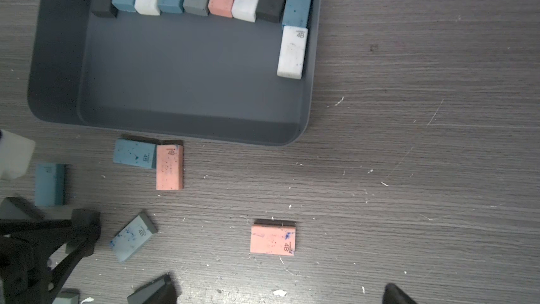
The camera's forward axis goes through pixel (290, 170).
where's the pink eraser relative to the fingertips? xyz in millimeters, axes x right, y down, z forward
=> -13, 11, 113
